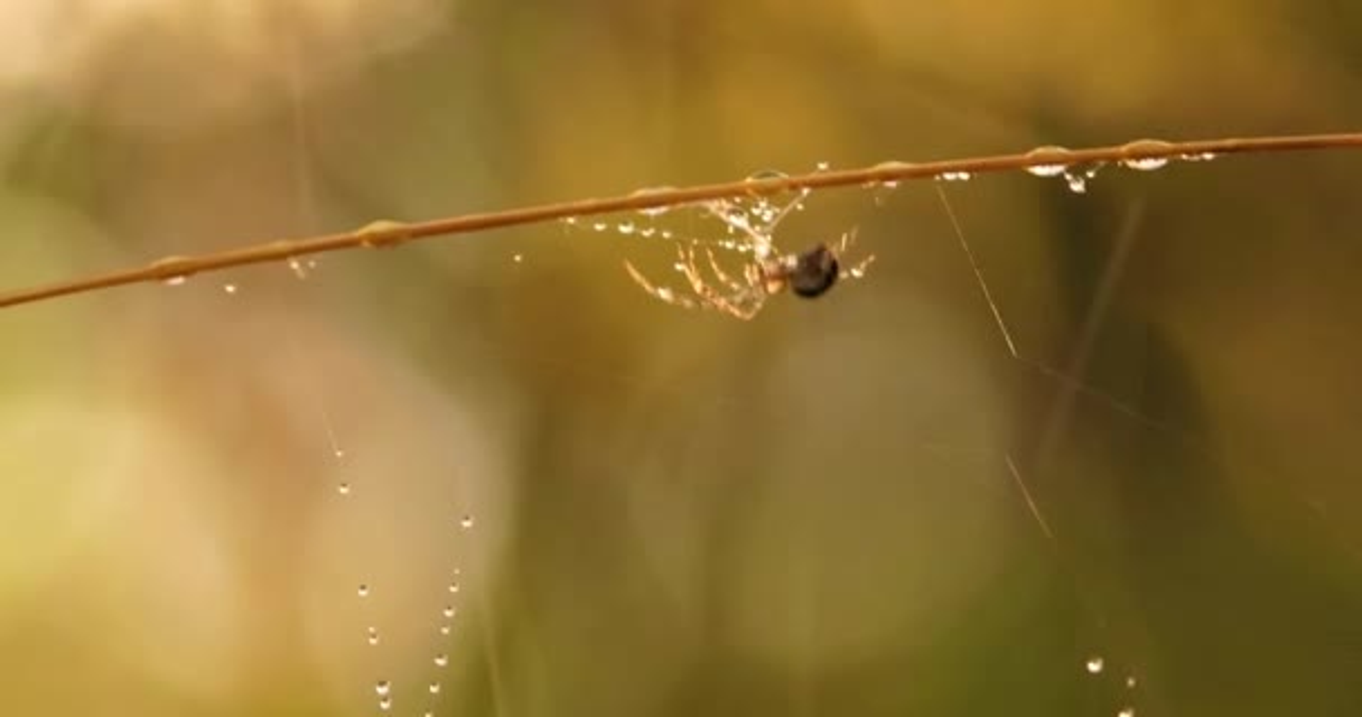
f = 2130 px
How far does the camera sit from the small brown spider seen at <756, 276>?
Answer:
about 11.0 centimetres
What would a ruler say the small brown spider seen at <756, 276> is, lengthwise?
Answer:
about 1.2 centimetres
